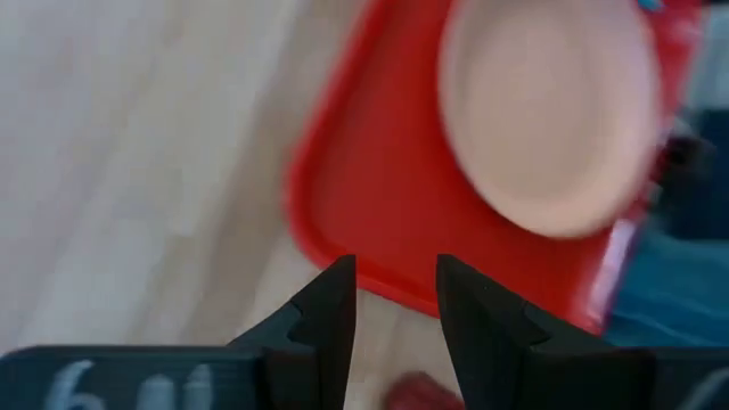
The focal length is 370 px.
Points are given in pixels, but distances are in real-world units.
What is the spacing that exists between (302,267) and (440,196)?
0.134 m

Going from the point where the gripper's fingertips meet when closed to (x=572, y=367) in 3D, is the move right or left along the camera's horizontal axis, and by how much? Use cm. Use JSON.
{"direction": "right", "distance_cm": 1.7}

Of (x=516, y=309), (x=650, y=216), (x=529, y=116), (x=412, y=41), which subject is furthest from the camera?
(x=650, y=216)

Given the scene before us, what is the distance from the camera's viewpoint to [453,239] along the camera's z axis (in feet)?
1.094

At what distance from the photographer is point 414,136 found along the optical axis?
0.314 metres

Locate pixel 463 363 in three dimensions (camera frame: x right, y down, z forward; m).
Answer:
(0.022, 0.036, 0.086)

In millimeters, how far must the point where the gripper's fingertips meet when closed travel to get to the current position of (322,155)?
185

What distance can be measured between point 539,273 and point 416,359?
156 mm

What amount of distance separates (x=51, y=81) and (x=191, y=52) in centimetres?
8.2

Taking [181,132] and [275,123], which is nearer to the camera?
[181,132]

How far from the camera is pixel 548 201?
0.356 metres

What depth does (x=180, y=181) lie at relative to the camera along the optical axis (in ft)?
0.817

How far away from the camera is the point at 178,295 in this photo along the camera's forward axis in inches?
9.90

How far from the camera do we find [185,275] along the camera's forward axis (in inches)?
9.94

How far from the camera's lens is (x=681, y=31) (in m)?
0.419

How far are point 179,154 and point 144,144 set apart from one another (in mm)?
22

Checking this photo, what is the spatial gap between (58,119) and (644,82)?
49.9 centimetres

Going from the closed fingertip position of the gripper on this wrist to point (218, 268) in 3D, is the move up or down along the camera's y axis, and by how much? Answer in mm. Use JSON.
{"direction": "down", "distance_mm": 23}

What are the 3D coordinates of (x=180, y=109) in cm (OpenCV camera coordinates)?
(-12.6, -6.6, 24.7)

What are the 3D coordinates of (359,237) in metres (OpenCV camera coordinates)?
(-0.006, 0.023, 0.299)

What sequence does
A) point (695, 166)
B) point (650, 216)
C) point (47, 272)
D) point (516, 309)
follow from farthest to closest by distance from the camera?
point (650, 216)
point (695, 166)
point (47, 272)
point (516, 309)

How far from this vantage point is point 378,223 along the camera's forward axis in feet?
1.000

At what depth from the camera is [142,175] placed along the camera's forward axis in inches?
9.47

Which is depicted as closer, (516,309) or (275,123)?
(516,309)

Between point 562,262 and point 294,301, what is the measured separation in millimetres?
384

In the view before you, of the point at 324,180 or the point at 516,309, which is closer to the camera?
the point at 516,309

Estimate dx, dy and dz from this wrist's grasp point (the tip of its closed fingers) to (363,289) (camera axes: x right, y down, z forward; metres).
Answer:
(-0.013, 0.048, 0.193)
